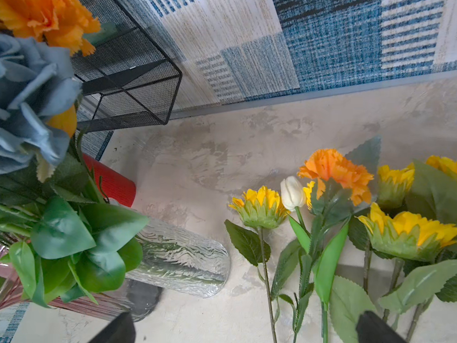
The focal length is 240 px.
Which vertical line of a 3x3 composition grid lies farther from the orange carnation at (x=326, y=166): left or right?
left
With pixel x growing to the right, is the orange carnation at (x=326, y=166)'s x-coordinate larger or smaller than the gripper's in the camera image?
larger
